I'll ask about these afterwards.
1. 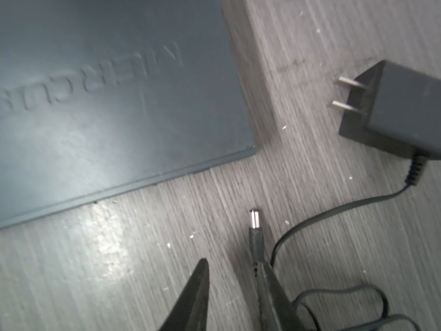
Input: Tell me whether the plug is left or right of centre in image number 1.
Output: right
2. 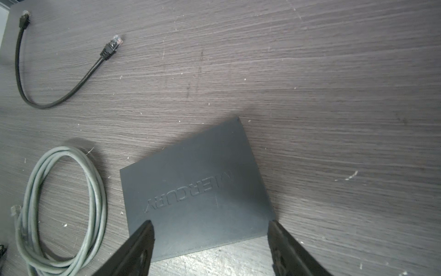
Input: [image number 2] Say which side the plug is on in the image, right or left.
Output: left
